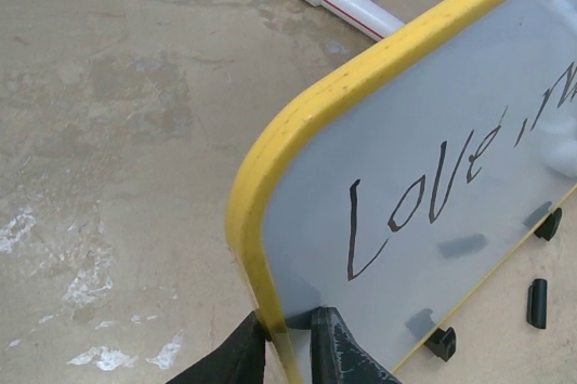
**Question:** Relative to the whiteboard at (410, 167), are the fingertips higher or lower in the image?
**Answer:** lower

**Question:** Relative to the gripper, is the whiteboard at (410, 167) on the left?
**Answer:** no

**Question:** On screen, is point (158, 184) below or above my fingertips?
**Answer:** above

